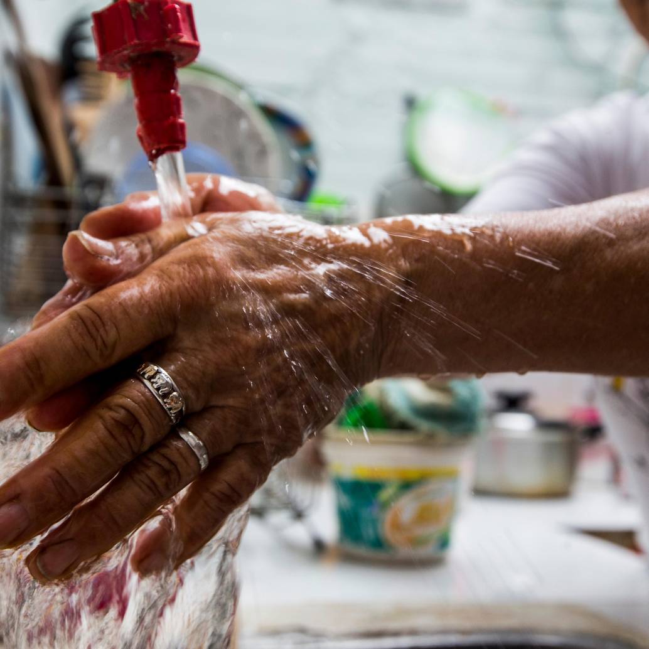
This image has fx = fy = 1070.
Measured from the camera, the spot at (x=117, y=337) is 32 cm away.
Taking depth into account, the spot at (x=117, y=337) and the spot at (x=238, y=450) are 5 cm apart.
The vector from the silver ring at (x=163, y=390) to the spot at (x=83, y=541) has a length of 5 cm.
